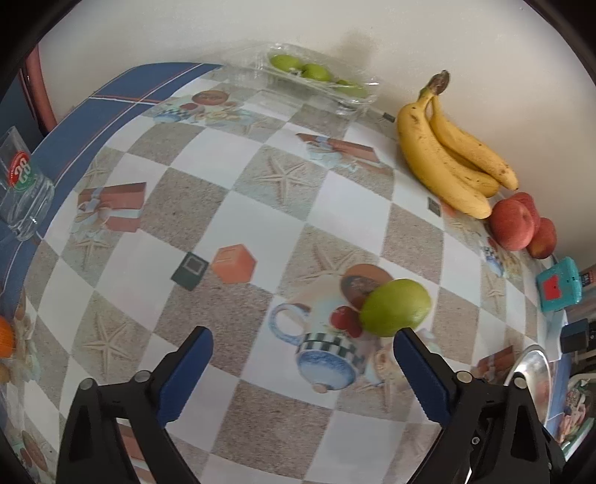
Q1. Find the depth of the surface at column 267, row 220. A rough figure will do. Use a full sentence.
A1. The distance from the camera to the surface at column 267, row 220 is 17 centimetres.

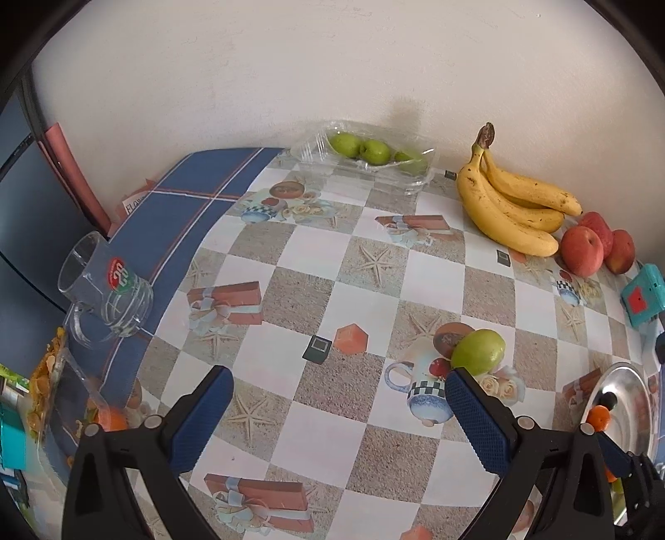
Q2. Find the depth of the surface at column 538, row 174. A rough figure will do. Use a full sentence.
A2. The distance from the camera to the surface at column 538, row 174 is 29 centimetres.

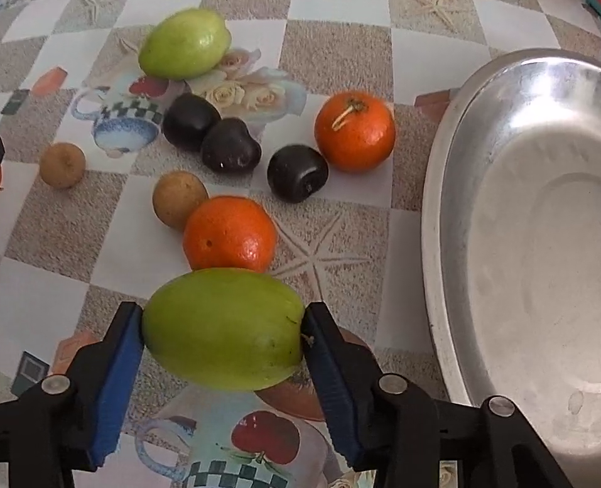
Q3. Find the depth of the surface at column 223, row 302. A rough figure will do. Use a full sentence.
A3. The distance from the camera to the surface at column 223, row 302 is 11 centimetres.

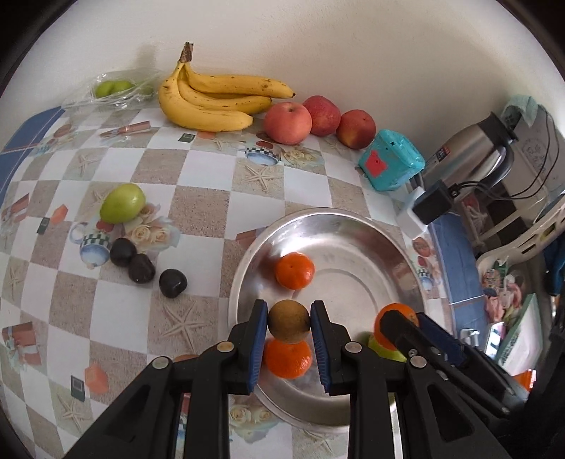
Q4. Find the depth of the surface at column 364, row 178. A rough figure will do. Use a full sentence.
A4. The distance from the camera to the surface at column 364, row 178 is 35 centimetres.

